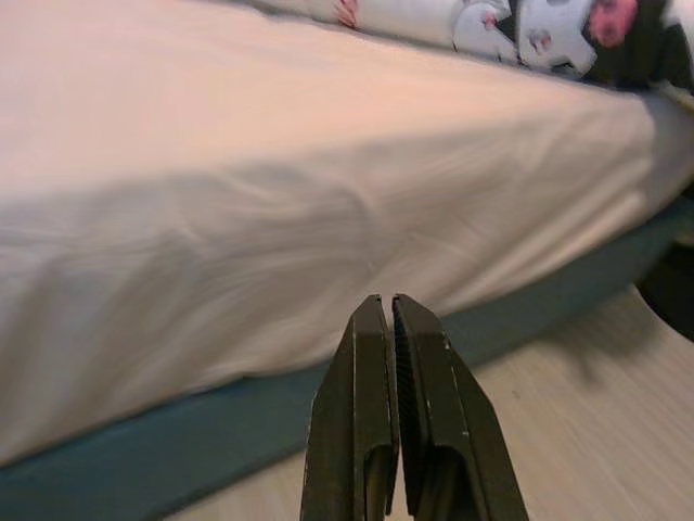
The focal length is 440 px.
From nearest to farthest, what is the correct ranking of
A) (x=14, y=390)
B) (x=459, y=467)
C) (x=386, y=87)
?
(x=459, y=467)
(x=14, y=390)
(x=386, y=87)

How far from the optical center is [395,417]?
0.072 metres

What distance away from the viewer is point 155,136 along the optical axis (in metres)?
0.255

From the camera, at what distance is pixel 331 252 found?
0.307 meters

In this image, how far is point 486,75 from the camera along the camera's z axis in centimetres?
41.0

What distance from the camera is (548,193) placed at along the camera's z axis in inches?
15.59

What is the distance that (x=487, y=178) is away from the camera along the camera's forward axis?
1.139 ft

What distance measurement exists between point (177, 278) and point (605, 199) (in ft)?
1.367

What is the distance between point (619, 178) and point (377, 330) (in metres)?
0.449

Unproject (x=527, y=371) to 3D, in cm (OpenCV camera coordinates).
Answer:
(30.2, 19.8, 75.1)

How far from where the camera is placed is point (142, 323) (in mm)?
265

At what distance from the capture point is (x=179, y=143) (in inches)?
10.10

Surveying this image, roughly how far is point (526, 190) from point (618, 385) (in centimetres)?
55.8

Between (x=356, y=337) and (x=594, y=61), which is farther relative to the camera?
(x=594, y=61)

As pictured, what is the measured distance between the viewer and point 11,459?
29.4cm

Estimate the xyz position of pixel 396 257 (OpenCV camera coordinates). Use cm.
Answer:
(3.6, 0.2, 34.5)

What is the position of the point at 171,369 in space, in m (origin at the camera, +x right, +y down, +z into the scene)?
(-0.125, 0.079, 0.305)

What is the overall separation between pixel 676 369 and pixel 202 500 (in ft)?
2.669

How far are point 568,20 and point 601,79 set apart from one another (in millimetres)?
68

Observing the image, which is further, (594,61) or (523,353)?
(523,353)

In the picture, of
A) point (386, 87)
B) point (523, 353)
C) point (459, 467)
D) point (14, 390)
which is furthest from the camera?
point (523, 353)

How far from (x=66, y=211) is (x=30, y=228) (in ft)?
0.058
